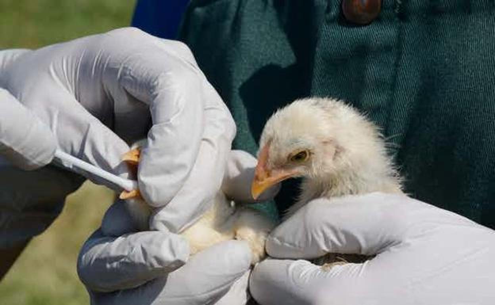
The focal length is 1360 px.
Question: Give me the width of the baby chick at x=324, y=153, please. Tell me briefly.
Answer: I'd estimate 2.6 in.

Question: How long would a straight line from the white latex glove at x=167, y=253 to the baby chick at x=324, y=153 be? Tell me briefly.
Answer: My estimate is 3.2 in.

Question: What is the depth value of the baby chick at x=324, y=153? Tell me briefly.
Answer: Roughly 21.5 in from the viewpoint.

